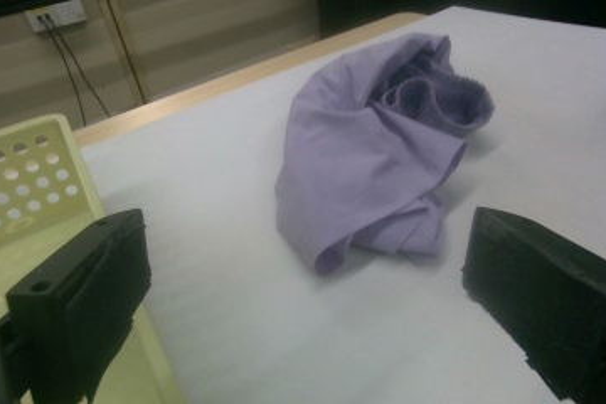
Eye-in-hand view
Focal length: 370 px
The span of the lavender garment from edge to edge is 12.5 cm.
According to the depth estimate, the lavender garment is 29.4 cm from the camera.
